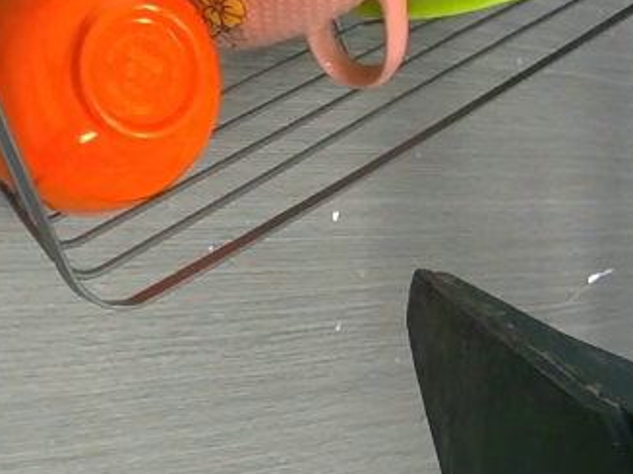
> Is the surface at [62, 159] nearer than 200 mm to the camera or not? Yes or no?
no
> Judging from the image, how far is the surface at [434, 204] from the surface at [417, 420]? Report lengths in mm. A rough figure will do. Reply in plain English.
Just about 129 mm.
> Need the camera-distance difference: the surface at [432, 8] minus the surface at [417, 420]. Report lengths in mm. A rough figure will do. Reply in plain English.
I'd say -143 mm.
